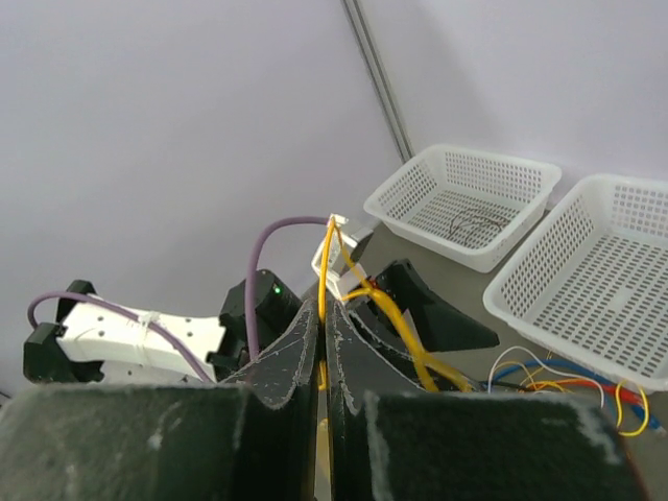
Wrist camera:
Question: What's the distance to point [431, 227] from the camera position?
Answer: Around 0.950 m.

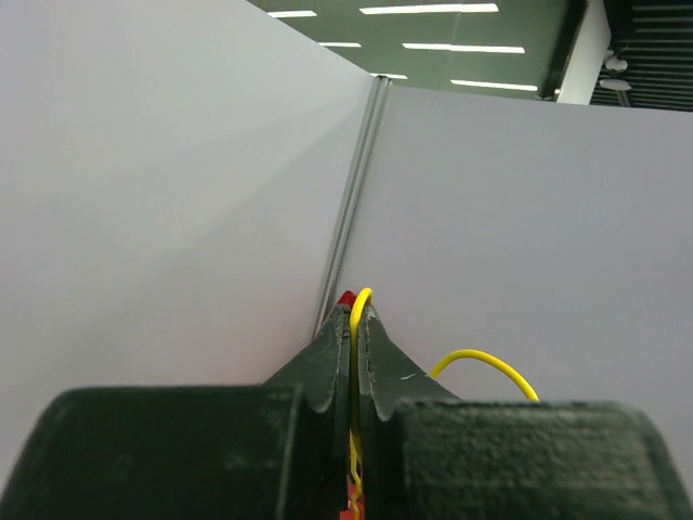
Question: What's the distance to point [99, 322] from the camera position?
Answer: Around 0.669 m.

